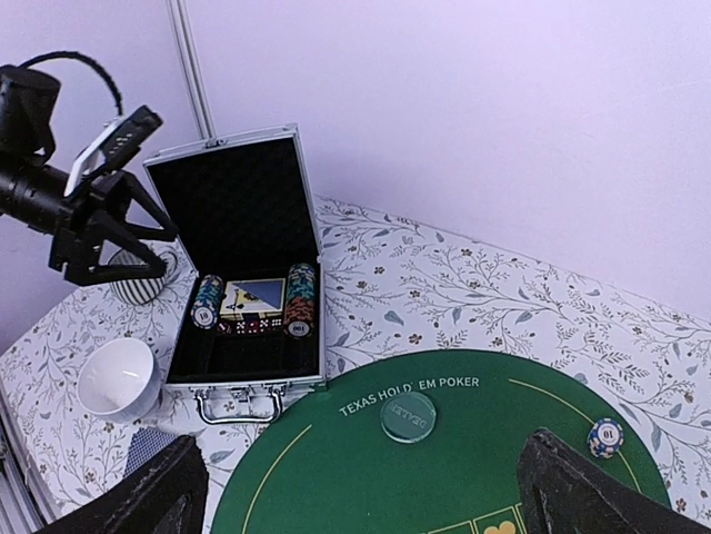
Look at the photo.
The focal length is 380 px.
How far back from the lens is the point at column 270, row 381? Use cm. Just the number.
40.7
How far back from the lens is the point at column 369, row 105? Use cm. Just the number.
57.4
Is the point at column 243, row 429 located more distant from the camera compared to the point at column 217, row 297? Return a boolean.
false
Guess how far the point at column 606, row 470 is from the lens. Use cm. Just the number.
30.4
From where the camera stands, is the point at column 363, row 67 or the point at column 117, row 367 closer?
point at column 117, row 367
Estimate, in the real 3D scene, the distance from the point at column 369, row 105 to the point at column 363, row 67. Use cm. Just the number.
6.4
